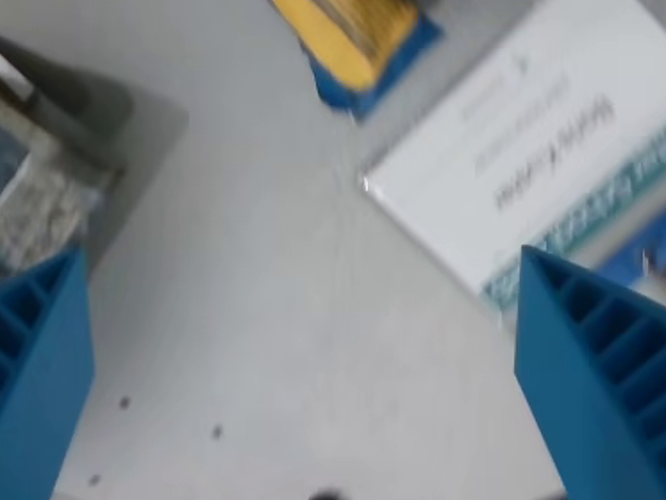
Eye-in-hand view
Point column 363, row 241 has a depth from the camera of 37.4 centimetres.
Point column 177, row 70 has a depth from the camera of 34.9 centimetres.
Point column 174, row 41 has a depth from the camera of 34.5 centimetres.
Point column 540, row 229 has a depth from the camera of 37.3 centimetres.
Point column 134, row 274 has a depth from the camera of 37.6 centimetres.
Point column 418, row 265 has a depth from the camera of 37.8 centimetres.
